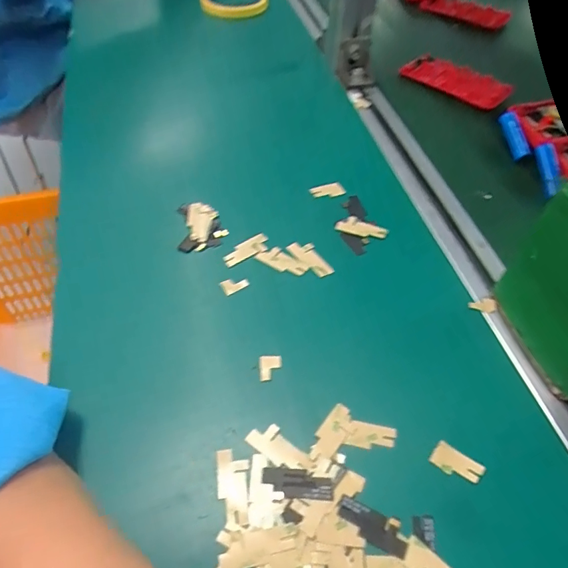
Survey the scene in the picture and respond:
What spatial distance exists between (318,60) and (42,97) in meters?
0.584

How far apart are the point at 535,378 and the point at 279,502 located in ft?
0.614

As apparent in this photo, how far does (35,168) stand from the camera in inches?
40.18

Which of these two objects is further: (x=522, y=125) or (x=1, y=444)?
(x=522, y=125)

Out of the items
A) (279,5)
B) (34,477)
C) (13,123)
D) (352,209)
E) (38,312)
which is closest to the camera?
(34,477)

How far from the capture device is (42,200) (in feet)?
2.761

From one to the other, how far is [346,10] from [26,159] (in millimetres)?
823

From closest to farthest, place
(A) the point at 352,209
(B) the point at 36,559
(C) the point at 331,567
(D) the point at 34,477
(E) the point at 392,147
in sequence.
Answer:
(B) the point at 36,559 → (D) the point at 34,477 → (C) the point at 331,567 → (A) the point at 352,209 → (E) the point at 392,147

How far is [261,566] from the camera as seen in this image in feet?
0.754

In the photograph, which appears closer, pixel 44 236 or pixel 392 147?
pixel 392 147

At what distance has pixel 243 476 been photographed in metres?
0.256

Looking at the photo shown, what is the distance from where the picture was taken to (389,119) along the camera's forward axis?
474mm

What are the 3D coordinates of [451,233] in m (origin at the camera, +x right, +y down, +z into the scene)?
(0.141, -0.043, 0.379)

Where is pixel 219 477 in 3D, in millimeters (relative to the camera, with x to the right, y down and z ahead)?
(-37, 110, 255)

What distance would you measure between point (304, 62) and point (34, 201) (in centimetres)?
57.9

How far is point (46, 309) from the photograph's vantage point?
1077 millimetres

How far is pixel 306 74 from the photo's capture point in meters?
0.579

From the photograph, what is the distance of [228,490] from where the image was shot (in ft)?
0.826

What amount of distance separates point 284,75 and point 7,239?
2.180 feet

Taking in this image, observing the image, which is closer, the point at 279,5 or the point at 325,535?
the point at 325,535

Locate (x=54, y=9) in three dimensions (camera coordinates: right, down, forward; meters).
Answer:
(-0.387, -0.462, 0.757)

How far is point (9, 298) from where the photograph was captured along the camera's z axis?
3.353 feet

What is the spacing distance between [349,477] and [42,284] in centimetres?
96.7
